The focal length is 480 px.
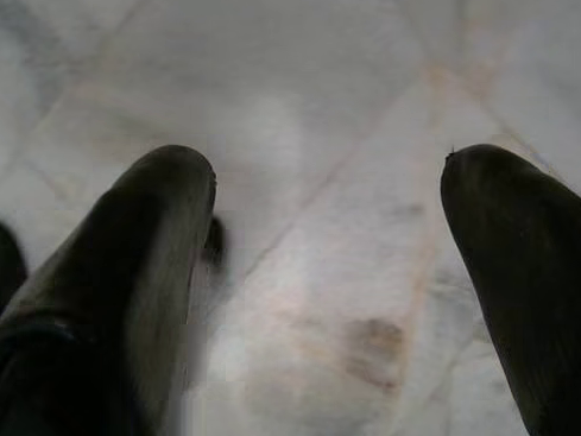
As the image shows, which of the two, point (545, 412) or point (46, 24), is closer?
point (545, 412)

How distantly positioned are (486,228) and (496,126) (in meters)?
0.629

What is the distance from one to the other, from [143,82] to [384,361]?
0.485 meters

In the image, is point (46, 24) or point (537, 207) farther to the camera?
point (46, 24)

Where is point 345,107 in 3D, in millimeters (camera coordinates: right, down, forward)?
(73, -147, 636)

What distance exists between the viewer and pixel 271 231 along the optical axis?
0.637 metres

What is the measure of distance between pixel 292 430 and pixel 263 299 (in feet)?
0.599

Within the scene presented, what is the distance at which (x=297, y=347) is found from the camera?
25.18 inches

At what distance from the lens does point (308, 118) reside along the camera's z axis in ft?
2.083

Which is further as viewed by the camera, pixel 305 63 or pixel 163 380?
pixel 305 63

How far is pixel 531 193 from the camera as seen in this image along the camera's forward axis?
0.073 meters

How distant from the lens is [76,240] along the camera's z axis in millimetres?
68

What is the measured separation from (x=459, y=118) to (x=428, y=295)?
249 millimetres

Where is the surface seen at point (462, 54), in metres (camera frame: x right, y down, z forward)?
(0.236, -0.224, 0.643)

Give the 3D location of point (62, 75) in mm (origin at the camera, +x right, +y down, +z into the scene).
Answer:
(-288, -181, 628)

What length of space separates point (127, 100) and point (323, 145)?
0.258 m

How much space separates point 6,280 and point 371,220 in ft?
1.541

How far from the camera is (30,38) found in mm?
628

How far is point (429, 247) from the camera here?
25.40 inches

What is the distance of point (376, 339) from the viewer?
643 millimetres

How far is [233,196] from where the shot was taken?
2.082 feet
